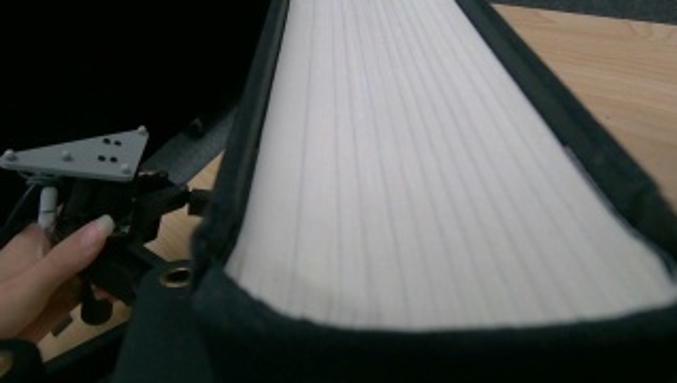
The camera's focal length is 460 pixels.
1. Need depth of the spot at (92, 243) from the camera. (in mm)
~288 mm
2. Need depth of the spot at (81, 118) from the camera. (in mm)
~1239 mm
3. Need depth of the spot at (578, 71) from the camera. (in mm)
~382 mm
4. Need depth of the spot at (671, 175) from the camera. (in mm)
~298 mm
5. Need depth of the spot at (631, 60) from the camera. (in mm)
~367 mm
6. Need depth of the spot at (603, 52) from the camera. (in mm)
~384 mm
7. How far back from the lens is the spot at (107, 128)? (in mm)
~1310 mm
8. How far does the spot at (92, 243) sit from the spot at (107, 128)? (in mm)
~1163 mm
